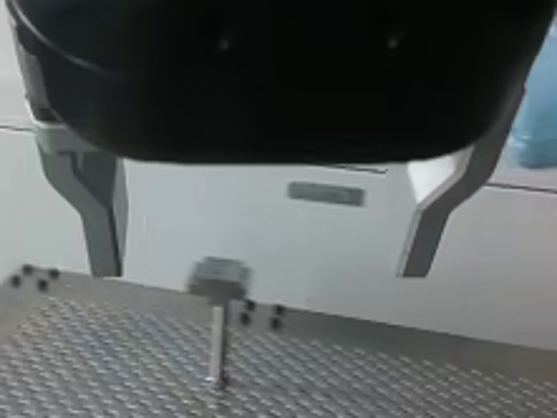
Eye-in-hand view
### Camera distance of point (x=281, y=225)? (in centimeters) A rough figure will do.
122 centimeters

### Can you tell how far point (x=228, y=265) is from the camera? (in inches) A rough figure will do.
22 inches

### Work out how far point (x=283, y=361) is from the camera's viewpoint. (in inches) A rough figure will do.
26 inches

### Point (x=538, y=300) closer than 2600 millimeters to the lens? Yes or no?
yes

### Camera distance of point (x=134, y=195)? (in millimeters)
1242 millimeters

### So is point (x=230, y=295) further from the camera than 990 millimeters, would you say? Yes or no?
no

